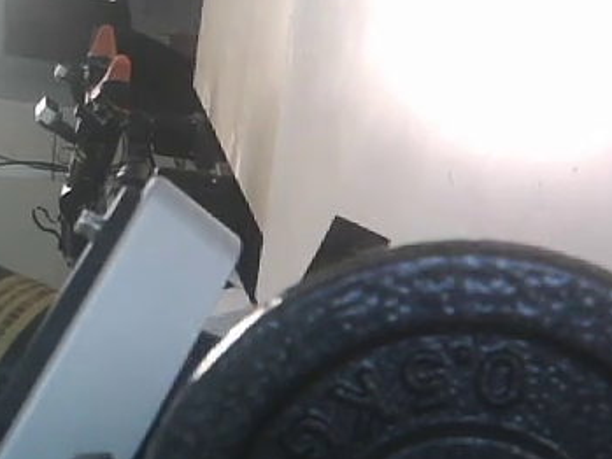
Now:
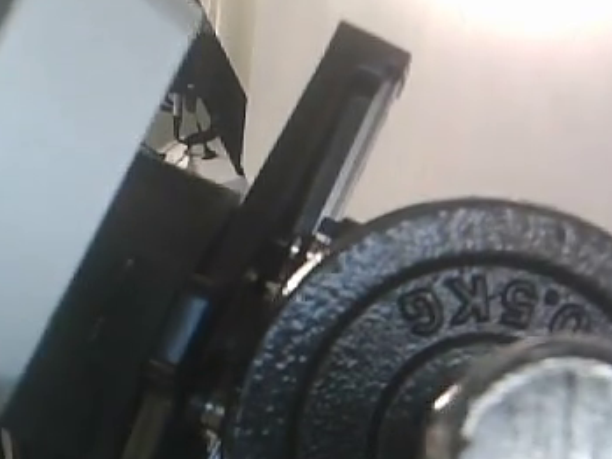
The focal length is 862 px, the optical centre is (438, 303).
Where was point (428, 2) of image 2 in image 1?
[424, 166]
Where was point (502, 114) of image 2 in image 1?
hidden
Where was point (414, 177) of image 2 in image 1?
hidden
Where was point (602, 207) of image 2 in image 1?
hidden
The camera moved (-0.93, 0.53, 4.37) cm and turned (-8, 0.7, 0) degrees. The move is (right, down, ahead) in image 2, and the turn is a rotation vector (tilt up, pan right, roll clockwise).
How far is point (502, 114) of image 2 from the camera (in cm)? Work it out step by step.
In image 1: hidden, so can't triangulate
Depth by eye ~ 36.0 cm
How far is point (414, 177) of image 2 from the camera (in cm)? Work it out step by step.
In image 1: hidden, so can't triangulate
Depth by eye ~ 44.9 cm
